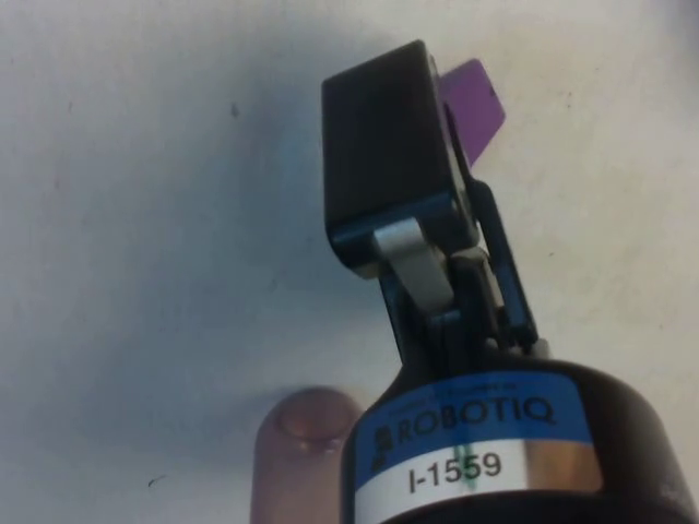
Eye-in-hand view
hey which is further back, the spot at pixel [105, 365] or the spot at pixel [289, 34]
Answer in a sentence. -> I think the spot at pixel [105, 365].
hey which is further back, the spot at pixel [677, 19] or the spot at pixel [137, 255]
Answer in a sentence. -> I think the spot at pixel [137, 255].
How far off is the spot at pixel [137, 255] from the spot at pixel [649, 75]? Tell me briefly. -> Estimated: 0.215 m.
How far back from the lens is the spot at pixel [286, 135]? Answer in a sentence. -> I'd estimate 0.253 m.
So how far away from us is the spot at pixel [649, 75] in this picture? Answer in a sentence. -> The depth is 0.249 m.
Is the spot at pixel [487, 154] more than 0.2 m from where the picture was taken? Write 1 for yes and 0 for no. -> 1
